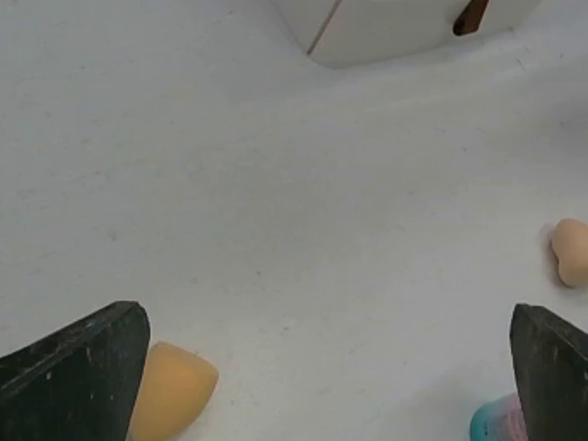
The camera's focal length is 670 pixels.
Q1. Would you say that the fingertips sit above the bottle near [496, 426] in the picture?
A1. yes

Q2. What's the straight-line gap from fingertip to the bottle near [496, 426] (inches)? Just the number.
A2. 11.6

